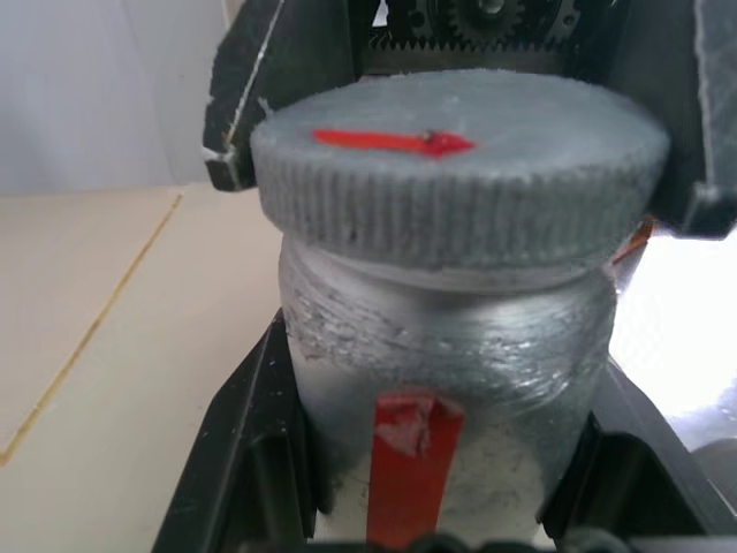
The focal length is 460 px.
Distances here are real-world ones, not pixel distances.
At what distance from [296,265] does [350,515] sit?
0.038 meters

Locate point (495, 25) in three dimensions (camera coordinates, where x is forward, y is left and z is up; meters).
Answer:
(0.089, -0.025, 0.050)

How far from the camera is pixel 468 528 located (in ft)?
0.202

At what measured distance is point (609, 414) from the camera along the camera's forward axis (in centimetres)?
6.1

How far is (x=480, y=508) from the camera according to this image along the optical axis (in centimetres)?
6.0

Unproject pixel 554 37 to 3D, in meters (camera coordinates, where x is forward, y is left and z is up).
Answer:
(0.086, -0.036, 0.047)

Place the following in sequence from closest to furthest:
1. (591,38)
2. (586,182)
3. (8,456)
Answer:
(586,182) < (591,38) < (8,456)

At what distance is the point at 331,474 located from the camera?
6.4 cm

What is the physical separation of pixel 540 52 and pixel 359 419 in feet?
0.254

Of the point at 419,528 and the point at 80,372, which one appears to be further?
the point at 80,372

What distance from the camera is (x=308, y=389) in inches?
2.39

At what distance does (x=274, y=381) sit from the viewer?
6.6cm

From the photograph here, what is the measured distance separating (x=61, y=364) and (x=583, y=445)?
366 millimetres

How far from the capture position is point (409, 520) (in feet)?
0.201

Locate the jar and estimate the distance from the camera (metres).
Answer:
(443, 380), 0.052 metres

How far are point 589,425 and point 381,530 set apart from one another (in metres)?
0.032

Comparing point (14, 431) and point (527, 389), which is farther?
point (14, 431)

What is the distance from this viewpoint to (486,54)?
9.1 cm
